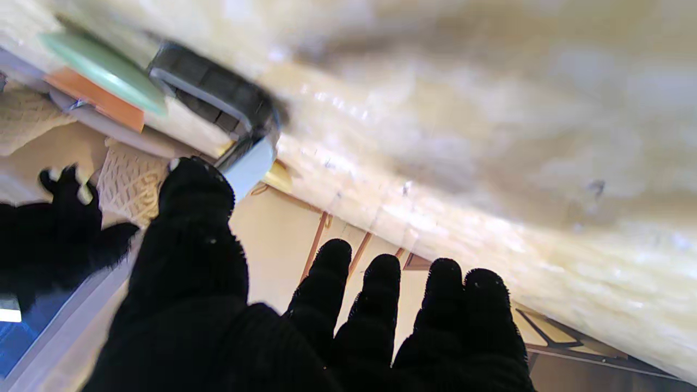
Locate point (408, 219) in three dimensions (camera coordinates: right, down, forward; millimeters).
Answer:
(61, 18, 287)

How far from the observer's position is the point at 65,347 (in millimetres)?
531

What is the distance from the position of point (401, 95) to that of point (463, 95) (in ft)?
0.074

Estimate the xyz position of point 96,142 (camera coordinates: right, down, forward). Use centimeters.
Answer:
(-60.5, -14.3, 71.5)

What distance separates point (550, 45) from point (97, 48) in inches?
11.27

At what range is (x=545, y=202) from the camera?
0.126 meters

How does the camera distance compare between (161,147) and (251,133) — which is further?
(161,147)

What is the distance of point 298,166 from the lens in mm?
300

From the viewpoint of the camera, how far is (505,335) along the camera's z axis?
112 millimetres

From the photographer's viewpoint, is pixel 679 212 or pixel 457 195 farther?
pixel 457 195

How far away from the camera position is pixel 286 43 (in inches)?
4.26

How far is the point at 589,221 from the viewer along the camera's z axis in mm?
122

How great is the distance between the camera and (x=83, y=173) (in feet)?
2.191

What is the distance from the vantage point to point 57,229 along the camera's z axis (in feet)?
0.698

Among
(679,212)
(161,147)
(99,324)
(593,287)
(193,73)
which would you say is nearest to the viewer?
(679,212)

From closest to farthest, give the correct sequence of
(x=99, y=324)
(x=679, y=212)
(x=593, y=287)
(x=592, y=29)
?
(x=592, y=29) → (x=679, y=212) → (x=593, y=287) → (x=99, y=324)

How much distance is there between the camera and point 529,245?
189mm

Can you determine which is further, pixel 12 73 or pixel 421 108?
pixel 12 73

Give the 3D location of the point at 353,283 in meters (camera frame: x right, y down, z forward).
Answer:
(0.015, 0.158, 0.568)

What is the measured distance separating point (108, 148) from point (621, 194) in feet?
2.982

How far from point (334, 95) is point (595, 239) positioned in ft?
0.443

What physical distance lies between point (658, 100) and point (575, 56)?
0.020m

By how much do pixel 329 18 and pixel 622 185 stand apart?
103mm
